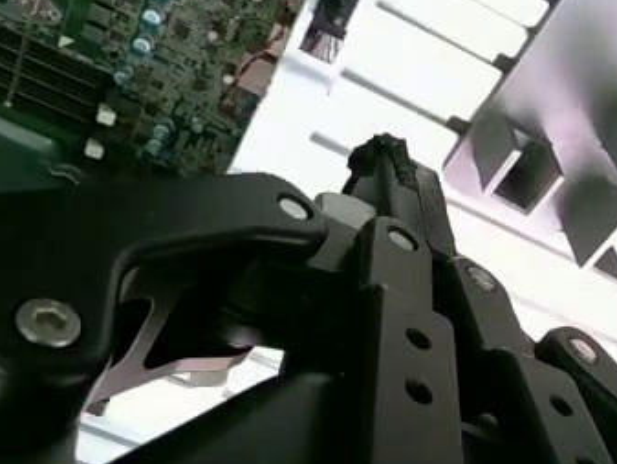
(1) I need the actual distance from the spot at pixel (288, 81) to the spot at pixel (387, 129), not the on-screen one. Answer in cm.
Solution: 19.4
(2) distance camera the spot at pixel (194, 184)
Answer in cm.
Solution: 11.1
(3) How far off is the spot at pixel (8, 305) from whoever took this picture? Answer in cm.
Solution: 7.6
